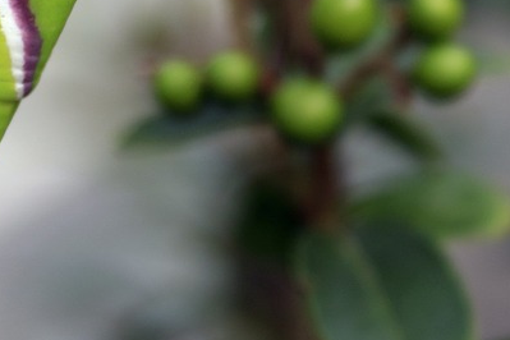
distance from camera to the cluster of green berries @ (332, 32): 17.7 cm.
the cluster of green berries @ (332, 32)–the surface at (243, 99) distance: 1.1 cm.
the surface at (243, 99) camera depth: 18.2 cm.
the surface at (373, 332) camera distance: 16.9 cm.
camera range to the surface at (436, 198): 18.7 cm.
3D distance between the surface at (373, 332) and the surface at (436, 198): 2.1 cm.
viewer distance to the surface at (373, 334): 16.9 cm.
